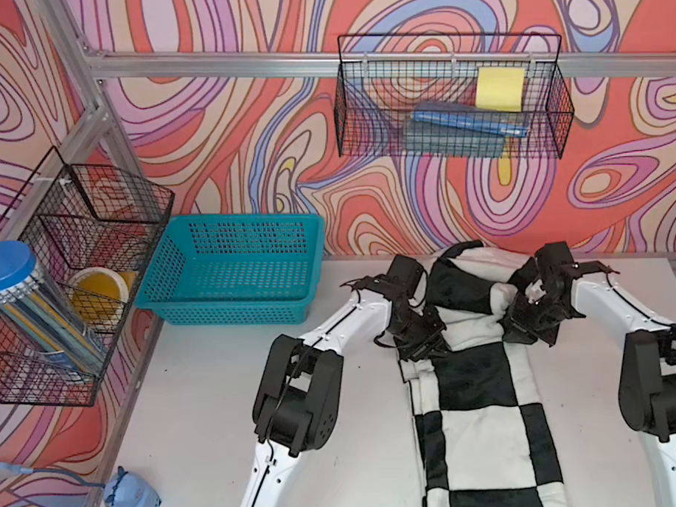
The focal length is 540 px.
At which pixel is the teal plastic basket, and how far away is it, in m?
(217, 270), 1.209 m
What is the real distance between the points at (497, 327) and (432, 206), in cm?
30.3
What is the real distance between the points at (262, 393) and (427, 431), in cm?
35.7
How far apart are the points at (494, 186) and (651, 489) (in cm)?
66.5
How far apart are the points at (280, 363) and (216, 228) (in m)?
0.625
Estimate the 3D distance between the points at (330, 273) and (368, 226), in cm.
15.5
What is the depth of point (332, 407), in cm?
67.8
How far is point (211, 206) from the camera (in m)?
1.161
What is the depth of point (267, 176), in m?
1.106
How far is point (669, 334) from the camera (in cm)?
68.0
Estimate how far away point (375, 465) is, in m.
0.916
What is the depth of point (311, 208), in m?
1.164
